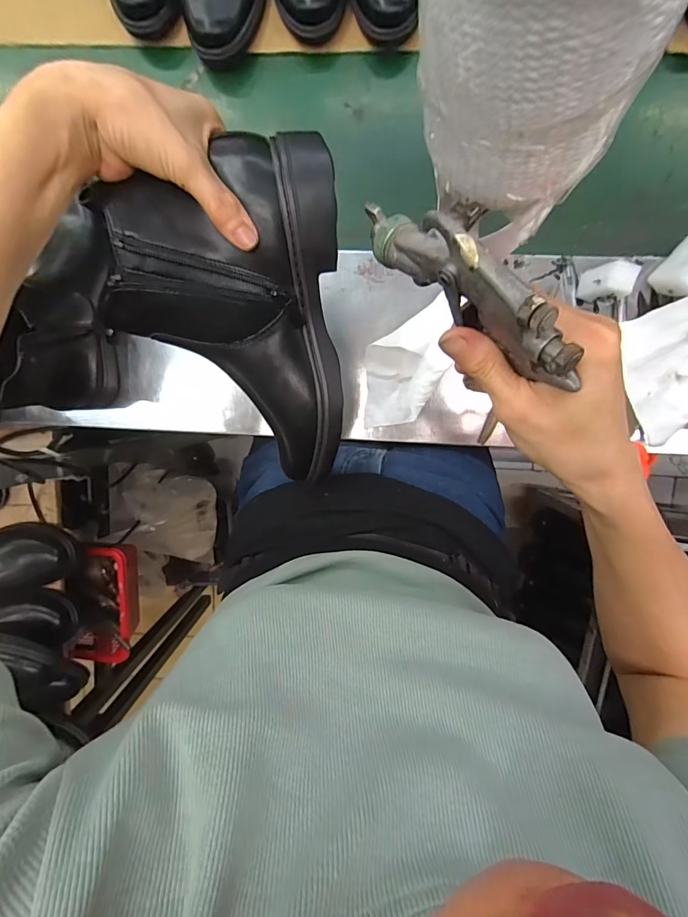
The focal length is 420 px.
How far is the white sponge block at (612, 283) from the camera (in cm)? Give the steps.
Opposite edges: (578, 282), (639, 275)
Actual size ≈ 6.9 cm
Apparent size = √((639 − 578)² + (282 − 275)²) = 61 px
Distance = focal length × actual size / apparent size = 420 × 6.9 / 61 = 47.5 cm
